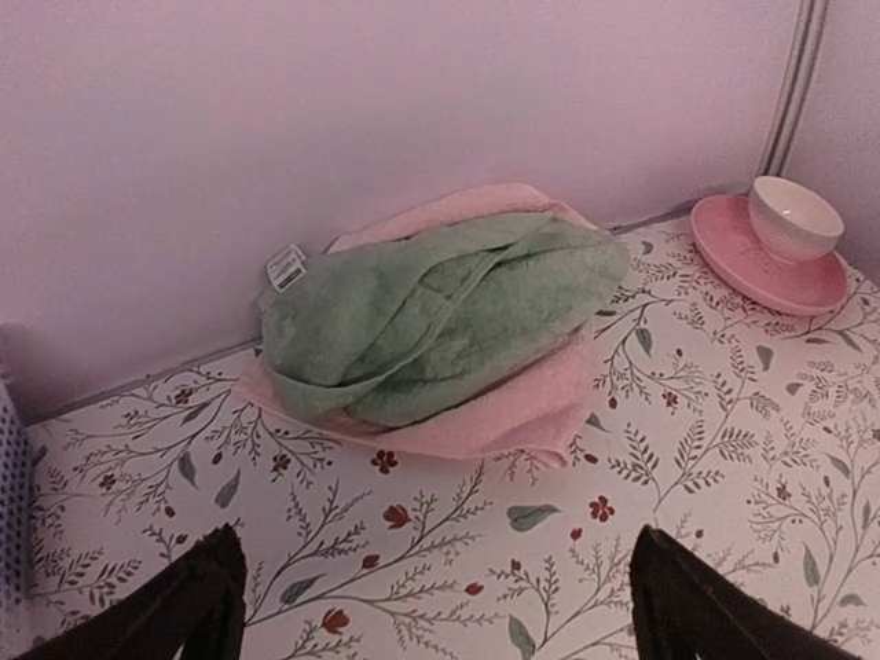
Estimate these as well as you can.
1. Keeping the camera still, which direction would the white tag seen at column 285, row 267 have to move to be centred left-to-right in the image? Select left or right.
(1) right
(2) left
(1) right
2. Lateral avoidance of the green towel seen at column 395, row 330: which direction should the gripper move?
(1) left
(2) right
(2) right
